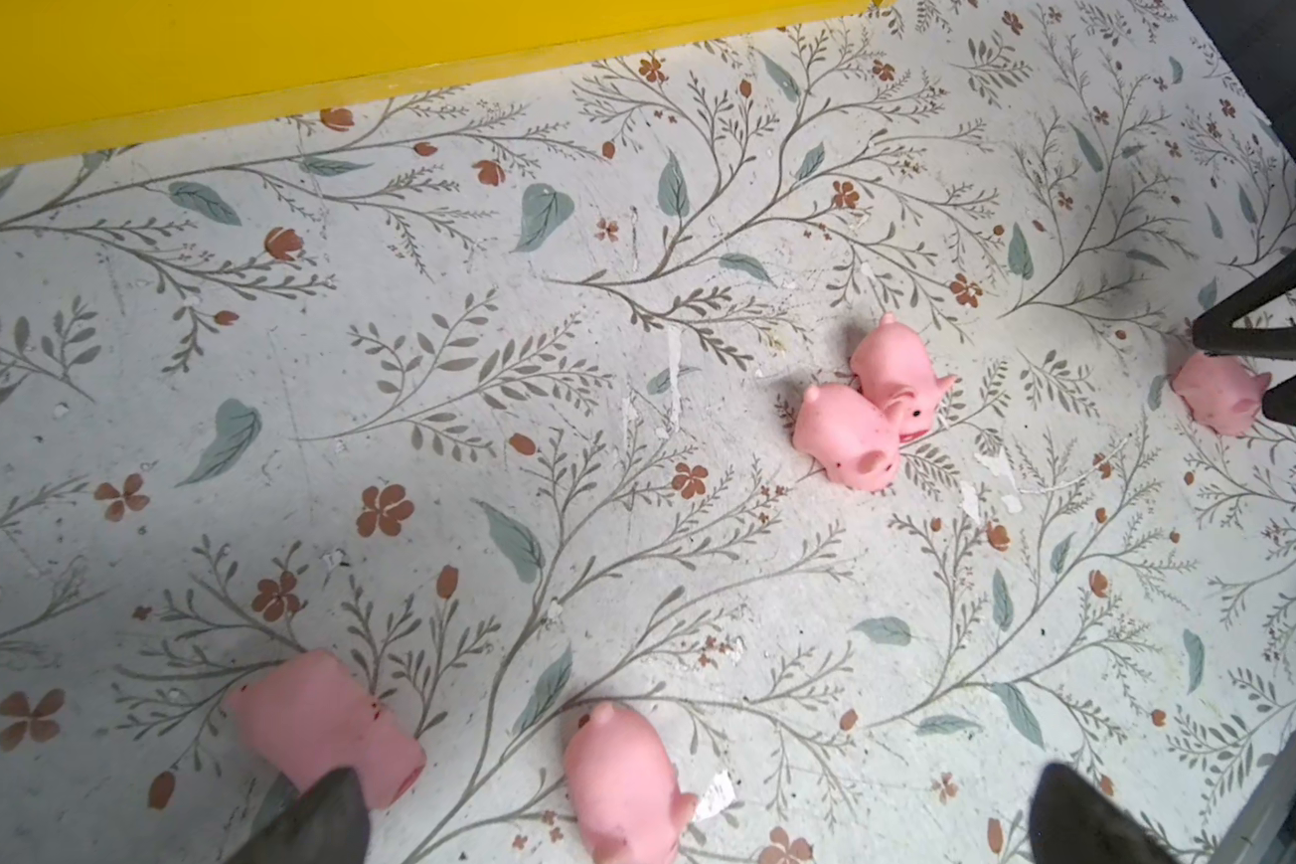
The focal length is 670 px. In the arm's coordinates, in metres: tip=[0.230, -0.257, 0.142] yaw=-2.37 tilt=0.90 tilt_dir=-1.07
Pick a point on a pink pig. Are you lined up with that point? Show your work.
Pink pig: pixel (620, 776)
Where the gripper would land if it went straight down: (562, 763)
Error right in the picture ≈ 0.016 m
Error up in the picture ≈ -0.003 m
Picture right, in the arm's axes = (cos(yaw), sin(yaw)) = (cos(-2.37), sin(-2.37)) = (-0.717, -0.697)
Picture up, in the arm's axes = (-sin(yaw), cos(yaw)) = (0.697, -0.717)
Move = error right · picture right + error up · picture up = 0.016 · (-0.717, -0.697) + (-0.003) · (0.697, -0.717) = (-0.014, -0.009) m
Target = tip + move = (0.230, -0.257) + (-0.014, -0.009) = (0.216, -0.266) m
Distance to move = √((-0.014)² + (-0.009)²) = 0.017 m
Lined up (within 0.02 m)? 0.017 < 0.02, so yes
